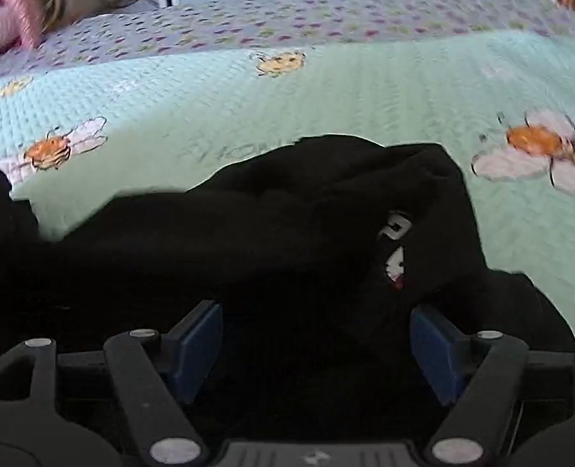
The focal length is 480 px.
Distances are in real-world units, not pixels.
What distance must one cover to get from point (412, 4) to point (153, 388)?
120.0 cm

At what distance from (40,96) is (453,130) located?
690 mm

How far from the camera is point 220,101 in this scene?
60.7 centimetres

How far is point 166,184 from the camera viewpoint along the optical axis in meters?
0.43

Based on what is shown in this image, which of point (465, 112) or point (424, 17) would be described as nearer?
point (465, 112)

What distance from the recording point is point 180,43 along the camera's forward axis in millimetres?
951

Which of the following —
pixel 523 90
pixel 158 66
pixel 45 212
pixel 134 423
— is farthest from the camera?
pixel 158 66

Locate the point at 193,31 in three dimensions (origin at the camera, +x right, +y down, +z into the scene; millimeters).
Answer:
(-225, -462, 1030)

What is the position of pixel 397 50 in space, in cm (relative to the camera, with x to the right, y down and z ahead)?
(17.4, -29.2, 71.5)

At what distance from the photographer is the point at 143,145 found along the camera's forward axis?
515 mm

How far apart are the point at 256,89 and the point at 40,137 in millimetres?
310

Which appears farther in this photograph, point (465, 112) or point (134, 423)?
point (465, 112)

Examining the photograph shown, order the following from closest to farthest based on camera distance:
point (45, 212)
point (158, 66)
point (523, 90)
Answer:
point (45, 212) → point (523, 90) → point (158, 66)

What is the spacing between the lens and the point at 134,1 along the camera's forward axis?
2262 mm

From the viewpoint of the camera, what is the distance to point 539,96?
51.3 cm

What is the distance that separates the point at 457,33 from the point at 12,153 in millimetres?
780

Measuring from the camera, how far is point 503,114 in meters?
0.48

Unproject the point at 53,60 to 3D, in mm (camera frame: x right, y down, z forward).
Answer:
(-582, -412, 1025)

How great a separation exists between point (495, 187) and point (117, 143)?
40.9 centimetres

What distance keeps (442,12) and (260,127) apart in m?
0.72

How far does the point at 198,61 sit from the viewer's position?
2.566 feet

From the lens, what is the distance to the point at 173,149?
49.8cm

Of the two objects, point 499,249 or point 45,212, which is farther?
point 45,212
